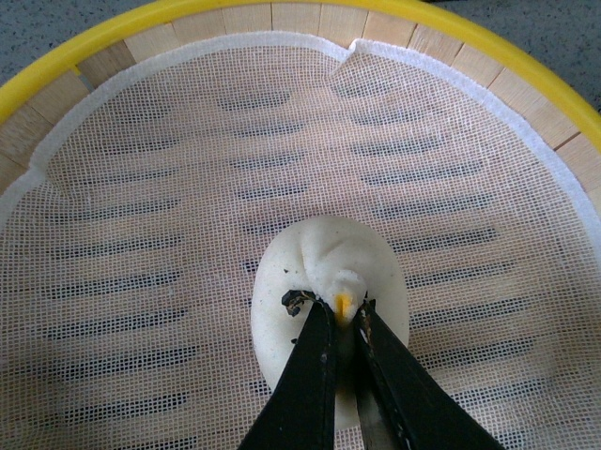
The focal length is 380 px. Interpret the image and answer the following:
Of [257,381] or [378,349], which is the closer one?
[378,349]

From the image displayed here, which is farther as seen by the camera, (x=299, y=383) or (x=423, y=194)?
(x=423, y=194)

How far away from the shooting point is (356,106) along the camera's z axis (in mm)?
153

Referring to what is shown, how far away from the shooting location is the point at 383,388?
0.215 ft

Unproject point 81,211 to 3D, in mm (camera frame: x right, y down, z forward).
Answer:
(-77, -7, 130)

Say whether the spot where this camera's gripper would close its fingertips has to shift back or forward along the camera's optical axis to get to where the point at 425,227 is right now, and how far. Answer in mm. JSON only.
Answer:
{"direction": "forward", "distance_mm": 36}

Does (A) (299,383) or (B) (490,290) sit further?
(B) (490,290)

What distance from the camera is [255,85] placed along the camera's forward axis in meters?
0.152

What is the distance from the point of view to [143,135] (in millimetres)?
140

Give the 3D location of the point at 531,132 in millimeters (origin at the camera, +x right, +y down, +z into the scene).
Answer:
(84, -36, 135)

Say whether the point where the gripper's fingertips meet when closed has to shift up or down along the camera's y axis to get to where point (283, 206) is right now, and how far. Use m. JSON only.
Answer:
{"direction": "up", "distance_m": 0.027}

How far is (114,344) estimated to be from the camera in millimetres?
119

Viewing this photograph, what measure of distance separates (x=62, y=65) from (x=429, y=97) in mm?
131

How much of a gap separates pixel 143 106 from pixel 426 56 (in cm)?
11.0

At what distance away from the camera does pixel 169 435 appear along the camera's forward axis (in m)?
0.111

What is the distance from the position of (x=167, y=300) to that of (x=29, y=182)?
2.31 inches

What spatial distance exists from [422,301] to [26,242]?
0.132 m

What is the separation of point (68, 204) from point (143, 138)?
35 millimetres

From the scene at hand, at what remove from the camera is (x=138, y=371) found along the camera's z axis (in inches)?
4.57

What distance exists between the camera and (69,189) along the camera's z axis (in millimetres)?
129

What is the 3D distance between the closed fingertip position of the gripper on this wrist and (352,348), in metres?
0.024

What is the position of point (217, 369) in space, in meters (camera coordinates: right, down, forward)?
(-0.026, 0.044, 0.118)

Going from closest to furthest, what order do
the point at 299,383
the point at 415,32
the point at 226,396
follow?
the point at 299,383, the point at 226,396, the point at 415,32

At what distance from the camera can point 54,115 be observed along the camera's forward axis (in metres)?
0.123

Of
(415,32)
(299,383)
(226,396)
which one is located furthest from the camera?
(415,32)

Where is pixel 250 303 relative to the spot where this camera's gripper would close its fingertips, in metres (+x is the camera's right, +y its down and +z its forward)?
(-0.027, 0.006, 0.023)

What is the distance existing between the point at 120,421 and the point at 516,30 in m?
0.258
